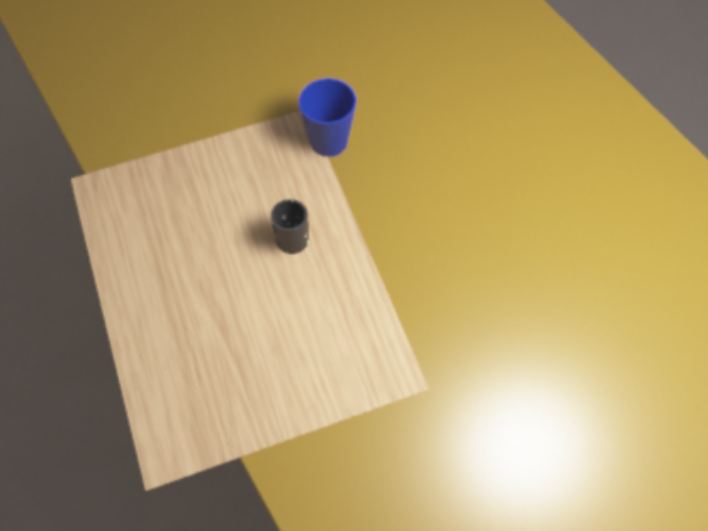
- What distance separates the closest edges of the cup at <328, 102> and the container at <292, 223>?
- 11.8 cm
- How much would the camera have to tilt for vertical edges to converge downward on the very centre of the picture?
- 27 deg
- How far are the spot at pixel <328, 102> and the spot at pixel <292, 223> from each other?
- 19.9 cm
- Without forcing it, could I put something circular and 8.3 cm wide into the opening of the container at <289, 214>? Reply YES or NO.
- NO
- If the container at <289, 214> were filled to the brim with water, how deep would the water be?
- 6.2 cm
